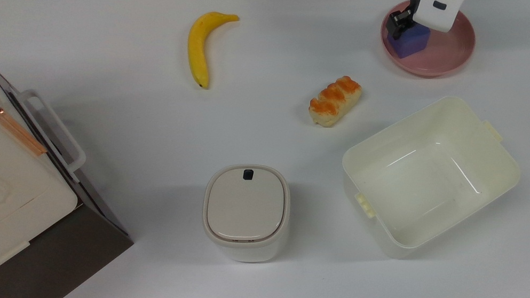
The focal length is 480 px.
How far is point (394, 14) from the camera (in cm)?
87.1
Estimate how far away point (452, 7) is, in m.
0.768
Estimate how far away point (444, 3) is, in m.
0.767
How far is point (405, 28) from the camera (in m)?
0.913
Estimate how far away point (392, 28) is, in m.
0.897
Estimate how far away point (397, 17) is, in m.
0.871
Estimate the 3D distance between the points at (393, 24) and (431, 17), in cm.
13.4
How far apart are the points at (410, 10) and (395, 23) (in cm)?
3.6
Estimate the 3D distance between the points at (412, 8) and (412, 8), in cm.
0.1
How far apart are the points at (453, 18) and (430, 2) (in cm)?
4.6
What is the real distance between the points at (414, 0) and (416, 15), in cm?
8.5
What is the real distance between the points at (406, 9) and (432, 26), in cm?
11.2
